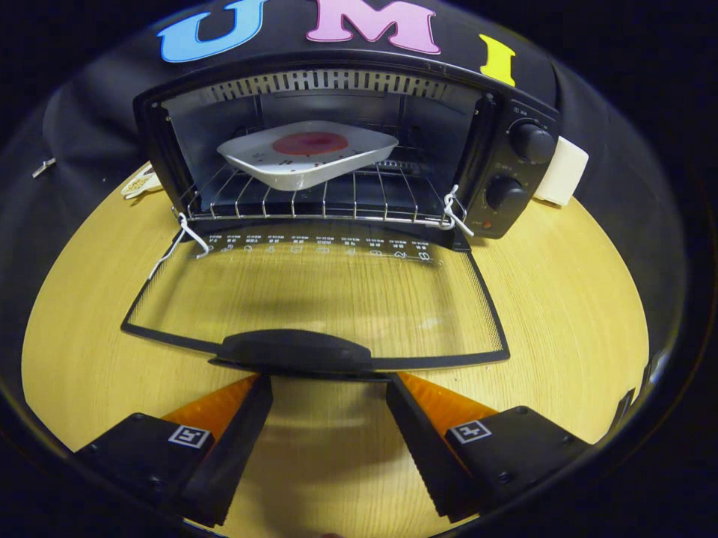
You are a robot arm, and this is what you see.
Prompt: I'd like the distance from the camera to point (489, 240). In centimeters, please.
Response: It's about 25.6 centimeters away.

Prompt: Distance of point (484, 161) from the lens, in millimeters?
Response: That's 156 millimeters.

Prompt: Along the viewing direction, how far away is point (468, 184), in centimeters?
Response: 18.0 centimeters or so.

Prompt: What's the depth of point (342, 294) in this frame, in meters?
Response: That's 0.193 meters.

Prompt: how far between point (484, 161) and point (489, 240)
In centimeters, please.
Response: Close to 12.6 centimeters.

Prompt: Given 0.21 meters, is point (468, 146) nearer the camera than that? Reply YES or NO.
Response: YES.

